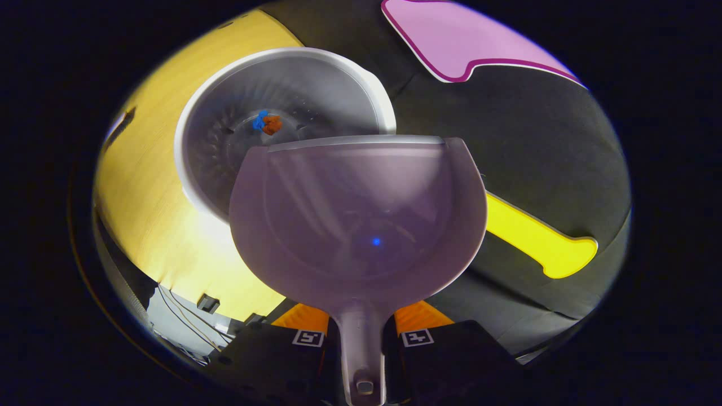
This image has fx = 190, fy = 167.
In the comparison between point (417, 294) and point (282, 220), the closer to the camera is point (417, 294).
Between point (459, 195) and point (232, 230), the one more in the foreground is point (232, 230).
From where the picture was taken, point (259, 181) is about 14.3 centimetres away.
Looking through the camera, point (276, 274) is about 11.0 centimetres away.
